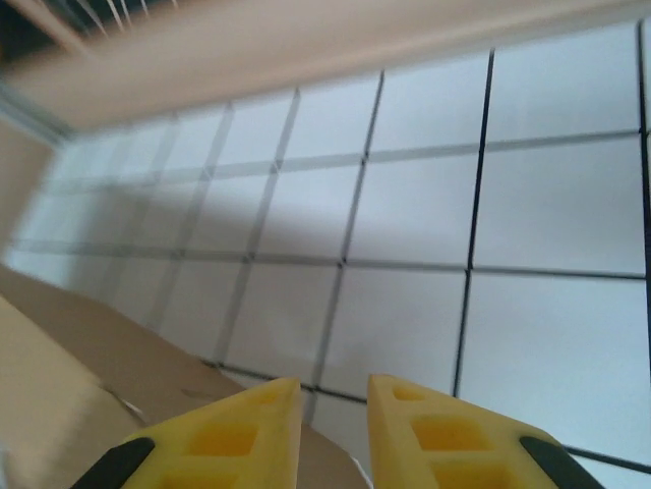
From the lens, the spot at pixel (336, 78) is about 42.0 centimeters away.
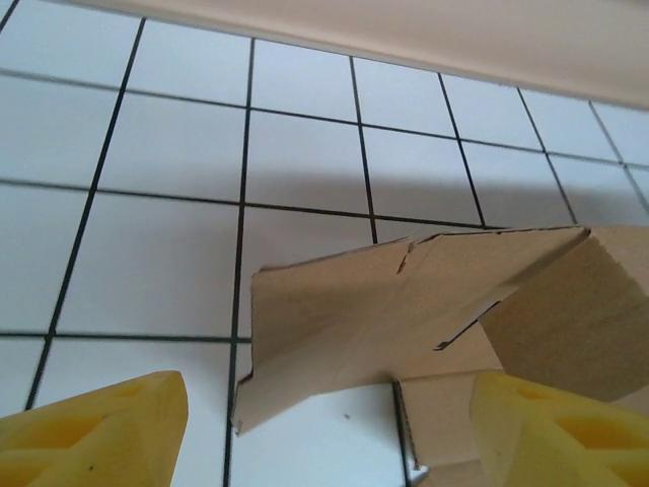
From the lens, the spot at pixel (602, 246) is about 12.4 centimeters away.
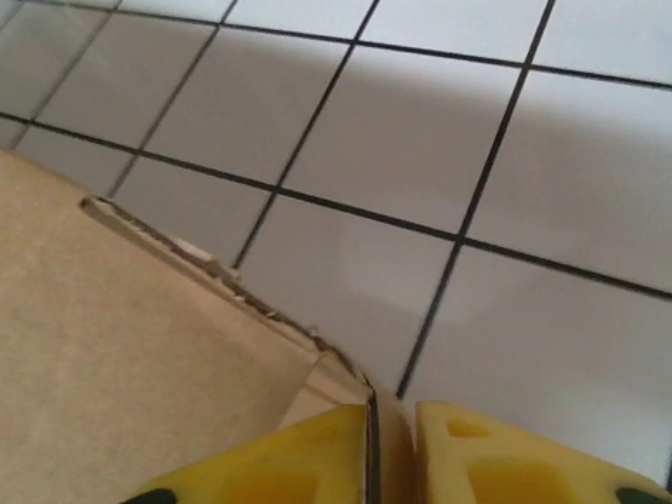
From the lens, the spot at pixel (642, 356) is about 20.2 centimeters away.
